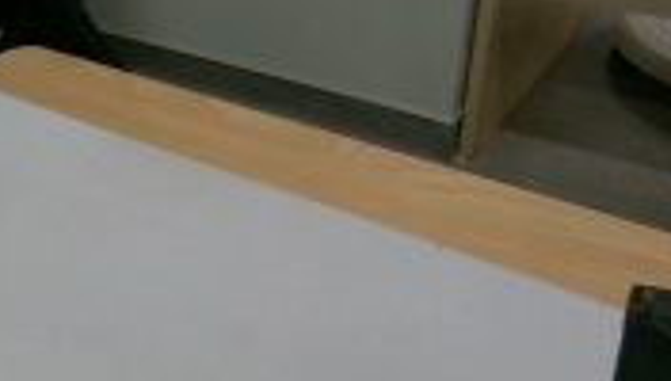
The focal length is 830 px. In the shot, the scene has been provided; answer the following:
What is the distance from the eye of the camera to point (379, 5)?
1.54 metres

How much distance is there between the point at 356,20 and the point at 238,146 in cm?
108.9

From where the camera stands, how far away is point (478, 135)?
1.63m

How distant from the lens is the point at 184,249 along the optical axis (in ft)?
1.33

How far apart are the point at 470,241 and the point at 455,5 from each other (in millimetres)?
1103

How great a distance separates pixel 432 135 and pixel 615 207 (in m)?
0.33

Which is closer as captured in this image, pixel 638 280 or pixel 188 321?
pixel 188 321

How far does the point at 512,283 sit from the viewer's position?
15.54 inches

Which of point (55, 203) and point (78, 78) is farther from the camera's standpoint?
point (78, 78)

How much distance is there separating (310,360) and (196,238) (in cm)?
10.0

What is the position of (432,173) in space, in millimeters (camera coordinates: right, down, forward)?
(52, -9, 502)

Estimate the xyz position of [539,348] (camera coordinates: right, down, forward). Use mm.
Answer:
(81, 66, 361)

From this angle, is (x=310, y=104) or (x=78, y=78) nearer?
(x=78, y=78)

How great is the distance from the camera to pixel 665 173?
5.312 feet

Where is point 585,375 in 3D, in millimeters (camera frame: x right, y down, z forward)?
(95, 74, 349)

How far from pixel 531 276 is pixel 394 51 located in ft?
3.87

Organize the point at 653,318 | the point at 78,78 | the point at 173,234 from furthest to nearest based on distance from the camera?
the point at 78,78
the point at 173,234
the point at 653,318

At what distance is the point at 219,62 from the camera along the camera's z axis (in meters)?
1.73

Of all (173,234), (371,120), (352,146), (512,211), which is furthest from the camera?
(371,120)

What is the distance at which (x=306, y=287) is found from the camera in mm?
386

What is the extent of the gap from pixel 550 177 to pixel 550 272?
120.2 centimetres

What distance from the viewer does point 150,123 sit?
54.2 centimetres

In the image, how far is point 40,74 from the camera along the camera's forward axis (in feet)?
1.97
